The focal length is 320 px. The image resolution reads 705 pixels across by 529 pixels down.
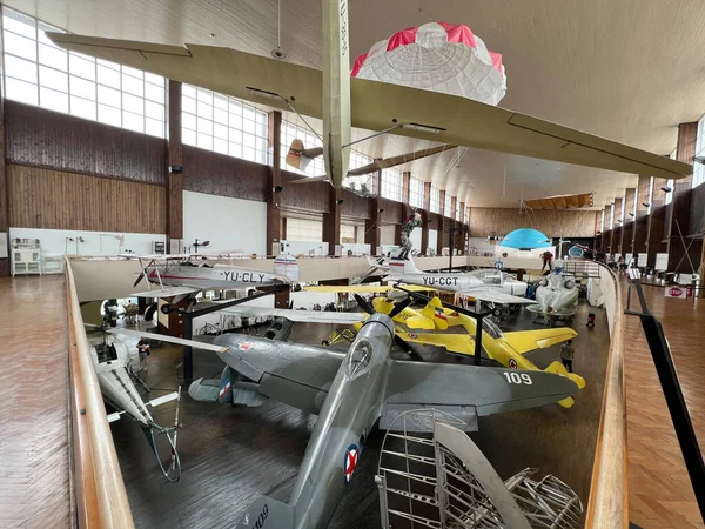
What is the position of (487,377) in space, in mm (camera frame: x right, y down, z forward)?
(2209, 1861, 5258)

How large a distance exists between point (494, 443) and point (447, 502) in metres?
3.90

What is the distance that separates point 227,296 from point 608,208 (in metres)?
42.4

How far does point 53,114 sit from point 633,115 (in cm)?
2388

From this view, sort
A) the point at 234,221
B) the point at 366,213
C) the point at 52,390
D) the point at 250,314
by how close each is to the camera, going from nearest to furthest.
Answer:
1. the point at 52,390
2. the point at 250,314
3. the point at 234,221
4. the point at 366,213

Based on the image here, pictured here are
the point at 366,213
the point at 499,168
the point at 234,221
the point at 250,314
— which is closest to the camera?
the point at 250,314

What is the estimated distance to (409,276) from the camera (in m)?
13.1

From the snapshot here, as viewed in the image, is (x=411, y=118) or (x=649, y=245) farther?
(x=649, y=245)

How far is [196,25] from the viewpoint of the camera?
9.97 metres

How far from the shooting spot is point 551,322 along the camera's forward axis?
14.7m

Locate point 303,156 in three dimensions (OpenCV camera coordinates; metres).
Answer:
(-2.53, -5.58, 16.62)

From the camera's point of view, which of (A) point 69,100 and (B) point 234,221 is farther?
(B) point 234,221

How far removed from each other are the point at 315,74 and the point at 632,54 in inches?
447

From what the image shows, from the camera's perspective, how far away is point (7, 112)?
1148 centimetres

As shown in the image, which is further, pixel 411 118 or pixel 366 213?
pixel 366 213

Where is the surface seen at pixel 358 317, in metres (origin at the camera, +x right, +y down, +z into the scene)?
(0.15, 1.25, 7.48)

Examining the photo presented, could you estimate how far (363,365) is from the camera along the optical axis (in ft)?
15.6

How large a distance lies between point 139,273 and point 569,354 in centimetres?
1345

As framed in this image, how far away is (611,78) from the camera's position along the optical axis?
10.9 metres

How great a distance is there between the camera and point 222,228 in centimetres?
1762

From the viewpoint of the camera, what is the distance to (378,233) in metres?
28.5

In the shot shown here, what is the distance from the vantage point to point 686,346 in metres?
4.52

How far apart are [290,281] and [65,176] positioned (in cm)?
1037
